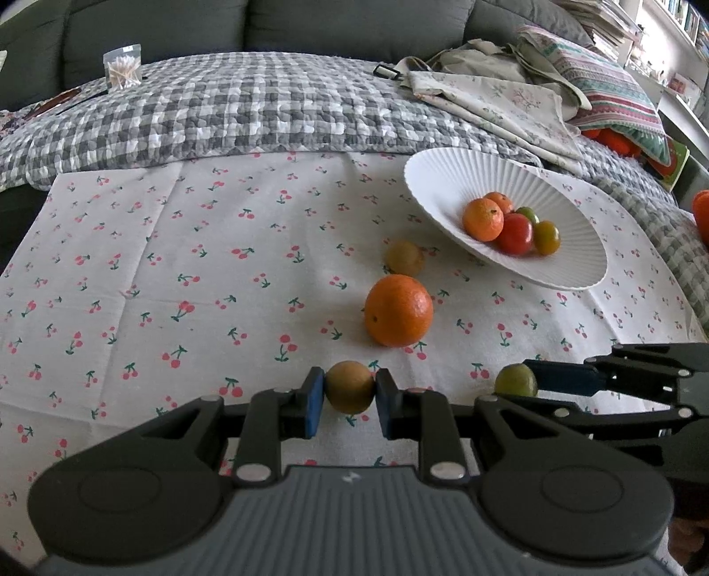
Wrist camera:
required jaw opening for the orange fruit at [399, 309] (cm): 4.0
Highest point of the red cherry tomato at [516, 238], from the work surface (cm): 3.3
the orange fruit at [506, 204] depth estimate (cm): 28.8
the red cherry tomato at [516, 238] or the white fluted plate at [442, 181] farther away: white fluted plate
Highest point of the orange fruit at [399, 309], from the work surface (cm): 3.6
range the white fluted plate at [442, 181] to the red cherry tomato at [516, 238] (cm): 9.5
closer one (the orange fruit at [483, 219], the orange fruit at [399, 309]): orange fruit at [399, 309]
